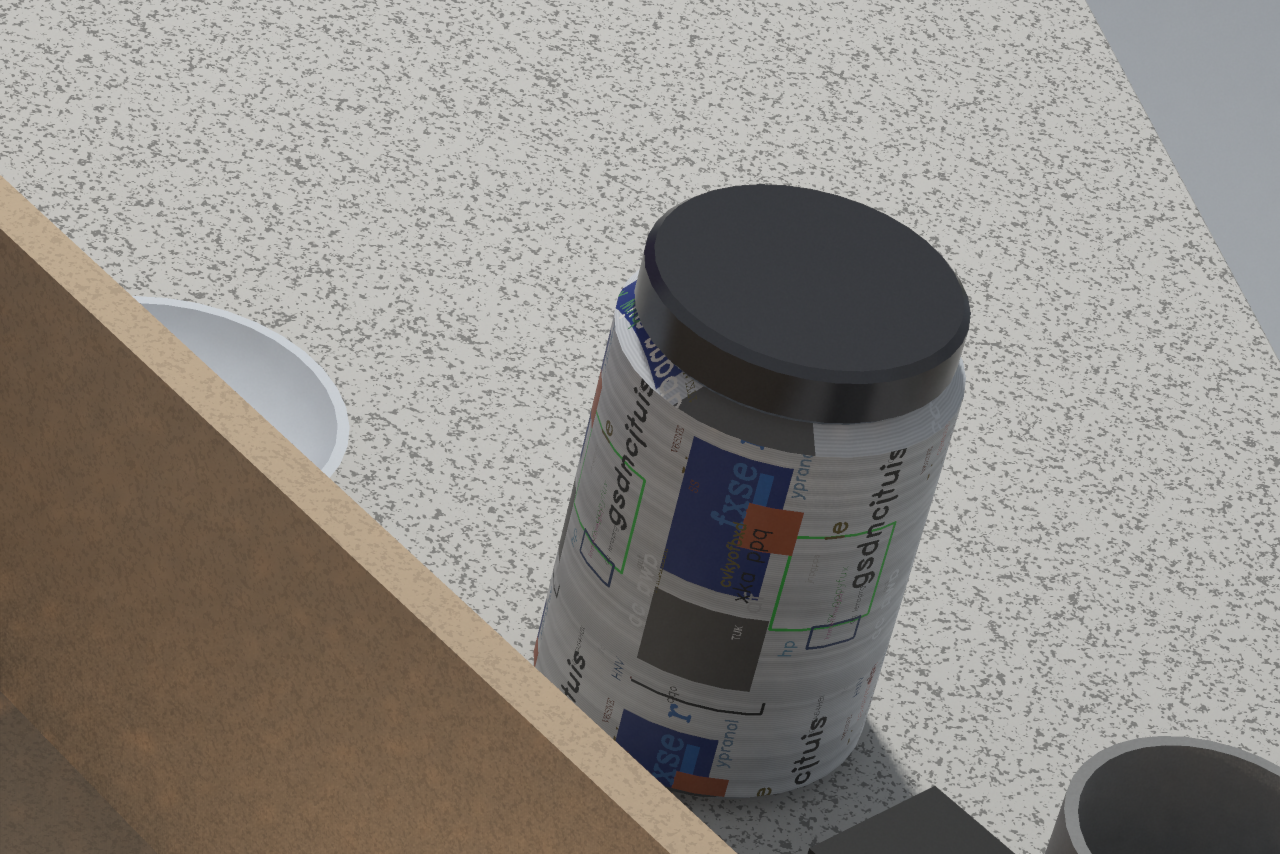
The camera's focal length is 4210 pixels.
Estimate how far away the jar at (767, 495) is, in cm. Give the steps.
Physical size ≈ 8.1 cm
Edge pixels: (581, 451), (921, 533)
Size in pixels = √((921 - 581)² + (533 - 451)²) = 350 px
Depth = focal length × physical size / size in pixels = 4210 × 8.1 / 350 = 97.4 cm
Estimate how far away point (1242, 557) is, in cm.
112.0
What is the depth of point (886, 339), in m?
0.939
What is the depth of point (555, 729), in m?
0.821
